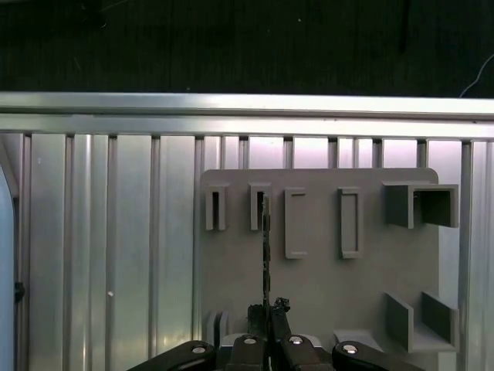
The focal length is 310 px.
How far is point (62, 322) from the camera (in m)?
0.276
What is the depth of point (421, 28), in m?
1.093
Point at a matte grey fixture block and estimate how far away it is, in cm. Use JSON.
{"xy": [336, 297], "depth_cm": 26.5}
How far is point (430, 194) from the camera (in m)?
0.250
